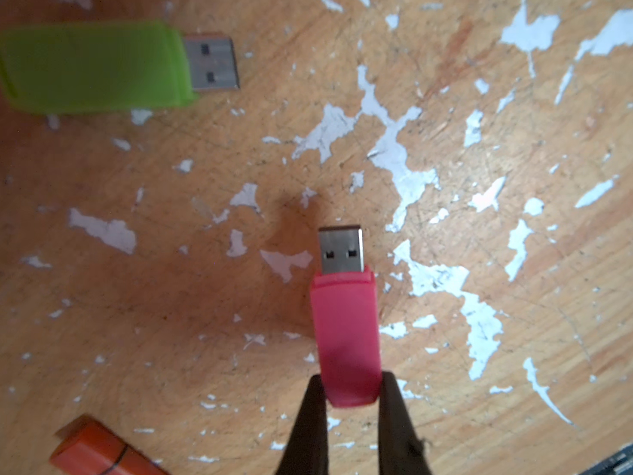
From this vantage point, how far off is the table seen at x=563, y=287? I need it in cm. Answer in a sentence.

Looking through the camera, the table seen at x=563, y=287 is about 10.2 cm away.

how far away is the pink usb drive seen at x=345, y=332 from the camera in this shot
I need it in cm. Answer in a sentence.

The z-distance from the camera to the pink usb drive seen at x=345, y=332 is 8.3 cm.

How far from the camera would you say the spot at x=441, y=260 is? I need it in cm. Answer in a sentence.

The spot at x=441, y=260 is at a depth of 9.9 cm.

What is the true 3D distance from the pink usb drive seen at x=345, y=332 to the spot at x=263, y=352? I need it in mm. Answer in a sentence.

Measured point to point, the pink usb drive seen at x=345, y=332 and the spot at x=263, y=352 are 45 mm apart.

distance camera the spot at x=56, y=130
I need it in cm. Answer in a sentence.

Looking through the camera, the spot at x=56, y=130 is about 8.9 cm away.

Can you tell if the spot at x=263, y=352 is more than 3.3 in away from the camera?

Yep

